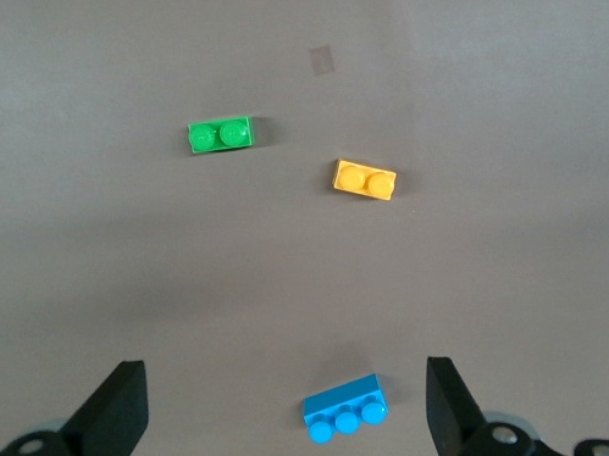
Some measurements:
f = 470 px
Tell me how to nudge the arm so it's aiming right at the block seen at (352, 404). (in centimetres)
=> right 5 / down 21
Before grasping the green two-stud brick, does the gripper need to go left?
=> yep
How far away along the pointing direction is the block seen at (352, 404) from the gripper fingertips (centimetres)?
=> 35
Camera-to-green two-stud brick range (centimetres)?
=> 48
